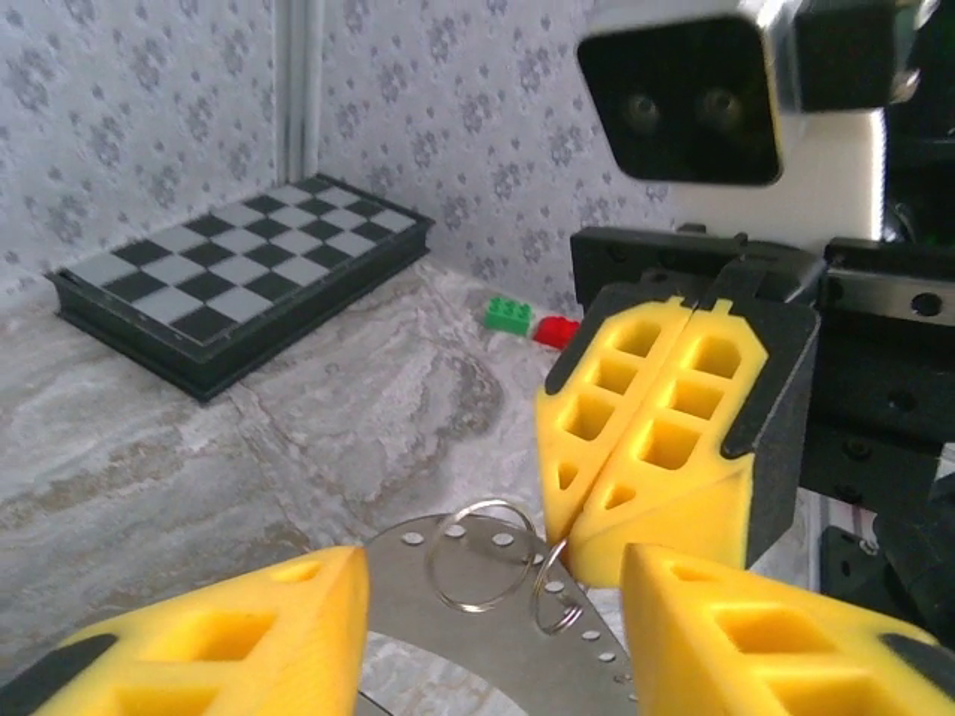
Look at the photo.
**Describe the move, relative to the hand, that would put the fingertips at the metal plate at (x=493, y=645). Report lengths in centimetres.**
right 0.0 cm / down 3.9 cm / forward 1.9 cm

